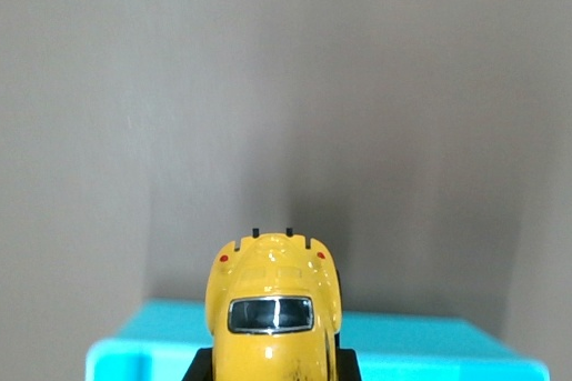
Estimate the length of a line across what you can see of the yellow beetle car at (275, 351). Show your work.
Real span ≈ 4.0 cm
Edge pixels: (213, 351), (335, 351)
Span in the image = 335 - 213 = 122 px
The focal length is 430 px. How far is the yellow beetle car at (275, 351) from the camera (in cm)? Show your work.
Depth = focal length × real span / span in the image = 430 × 4.0 / 122 = 14.1 cm
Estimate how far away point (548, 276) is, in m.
0.412
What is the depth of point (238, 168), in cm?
35.8
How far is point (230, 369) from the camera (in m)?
0.132
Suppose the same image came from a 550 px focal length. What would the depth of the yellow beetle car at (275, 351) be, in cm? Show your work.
Depth = focal length × real span / span in the image = 550 × 4.0 / 122 = 18.0 cm
